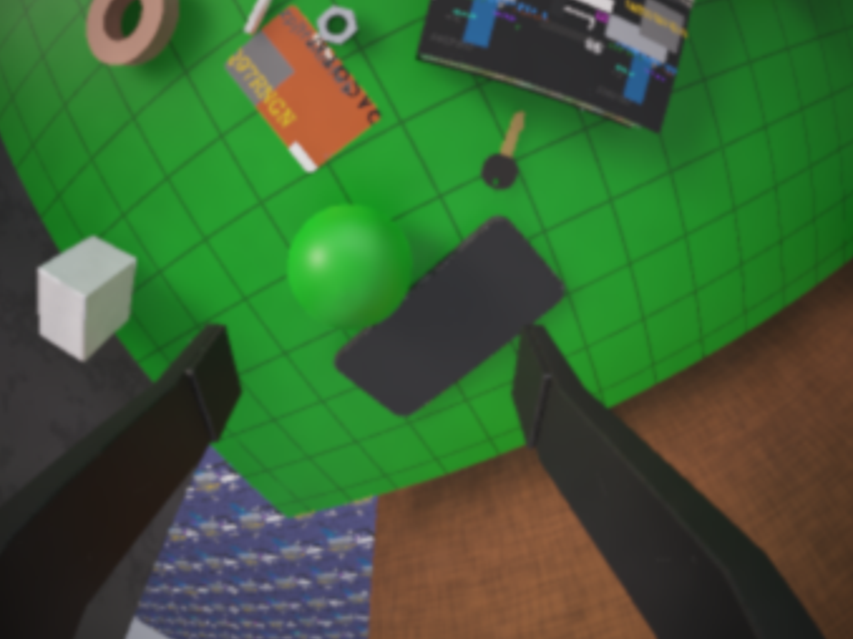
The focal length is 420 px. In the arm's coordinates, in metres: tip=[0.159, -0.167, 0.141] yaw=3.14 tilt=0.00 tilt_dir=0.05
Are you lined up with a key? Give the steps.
Key: at (504, 162)
Where the gripper would land: (394, 207)
Error right in the image ~ 0.062 m
Error up in the image ~ 0.028 m
Image right, in the arm's axes = (cos(yaw), sin(yaw)) = (cos(3.14), sin(3.14)) = (-1.000, 0.002)
Image up, in the arm's axes = (-sin(yaw), cos(yaw)) = (-0.002, -1.000)
Move = error right * image right + error up * image up = 0.062 * (-1.000, 0.002) + 0.028 * (-0.002, -1.000) = (-0.062, -0.028) m
Target = tip + move = (0.159, -0.167) + (-0.062, -0.028) = (0.097, -0.195) m
Distance to move = sqrt((-0.062)**2 + (-0.028)**2) = 0.068 m
Lined up (within 0.02 m)? 0.068 >= 0.02, so no
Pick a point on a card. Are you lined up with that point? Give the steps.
Card: at (303, 89)
Where the gripper would land: (394, 207)
Error right in the image ~ -0.051 m
Error up in the image ~ 0.071 m
Image right, in the arm's axes = (cos(yaw), sin(yaw)) = (cos(3.14), sin(3.14)) = (-1.000, 0.002)
Image up, in the arm's axes = (-sin(yaw), cos(yaw)) = (-0.002, -1.000)
Move = error right * image right + error up * image up = -0.051 * (-1.000, 0.002) + 0.071 * (-0.002, -1.000) = (0.051, -0.071) m
Target = tip + move = (0.159, -0.167) + (0.051, -0.071) = (0.210, -0.238) m
Distance to move = sqrt(0.051**2 + (-0.071)**2) = 0.087 m
Lined up (within 0.02 m)? 0.087 >= 0.02, so no
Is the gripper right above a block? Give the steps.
Block: at (86, 295)
Where the gripper would land: (394, 207)
Error right in the image ~ -0.186 m
Error up in the image ~ -0.029 m
Image right, in the arm's axes = (cos(yaw), sin(yaw)) = (cos(3.14), sin(3.14)) = (-1.000, 0.002)
Image up, in the arm's axes = (-sin(yaw), cos(yaw)) = (-0.002, -1.000)
Move = error right * image right + error up * image up = -0.186 * (-1.000, 0.002) + (-0.029) * (-0.002, -1.000) = (0.186, 0.029) m
Target = tip + move = (0.159, -0.167) + (0.186, 0.029) = (0.345, -0.138) m
Distance to move = sqrt(0.186**2 + 0.029**2) = 0.188 m
Lined up (within 0.02 m)? 0.188 >= 0.02, so no
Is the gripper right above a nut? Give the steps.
Nut: at (328, 18)
Where the gripper would land: (394, 207)
Error right in the image ~ -0.035 m
Error up in the image ~ 0.109 m
Image right, in the arm's axes = (cos(yaw), sin(yaw)) = (cos(3.14), sin(3.14)) = (-1.000, 0.002)
Image up, in the arm's axes = (-sin(yaw), cos(yaw)) = (-0.002, -1.000)
Move = error right * image right + error up * image up = -0.035 * (-1.000, 0.002) + 0.109 * (-0.002, -1.000) = (0.035, -0.109) m
Target = tip + move = (0.159, -0.167) + (0.035, -0.109) = (0.194, -0.276) m
Distance to move = sqrt(0.035**2 + (-0.109)**2) = 0.114 m
Lined up (within 0.02 m)? 0.114 >= 0.02, so no
